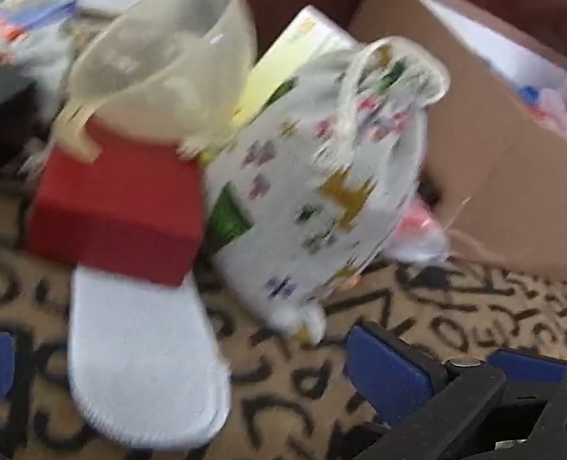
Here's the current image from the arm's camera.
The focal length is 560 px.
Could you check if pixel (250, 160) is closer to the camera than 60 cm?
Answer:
yes
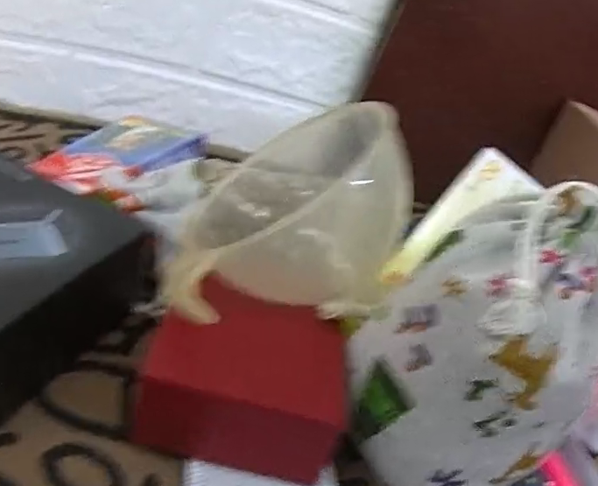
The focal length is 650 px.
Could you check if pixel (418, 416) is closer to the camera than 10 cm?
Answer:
no
